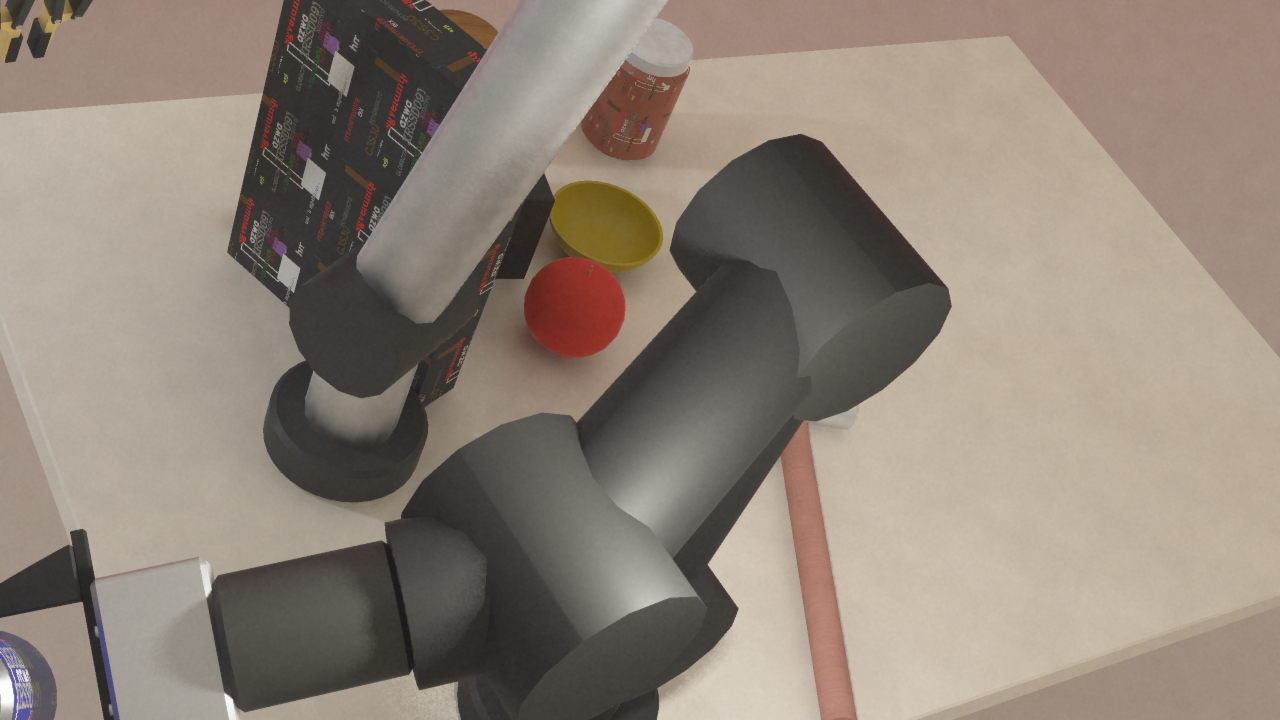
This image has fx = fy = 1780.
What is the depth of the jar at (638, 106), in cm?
157.9
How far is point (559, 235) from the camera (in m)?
1.466
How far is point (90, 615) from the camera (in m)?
0.780
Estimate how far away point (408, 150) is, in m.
1.195
